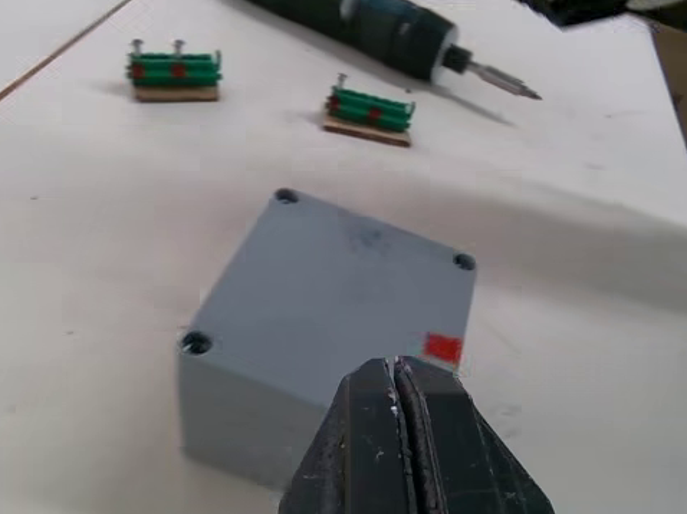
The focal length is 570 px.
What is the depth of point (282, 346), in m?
0.143
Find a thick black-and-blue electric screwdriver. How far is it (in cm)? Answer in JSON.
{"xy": [361, 17], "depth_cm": 35.1}
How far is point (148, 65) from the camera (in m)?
0.281
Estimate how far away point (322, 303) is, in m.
0.156
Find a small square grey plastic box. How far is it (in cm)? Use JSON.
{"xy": [322, 323], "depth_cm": 15.1}
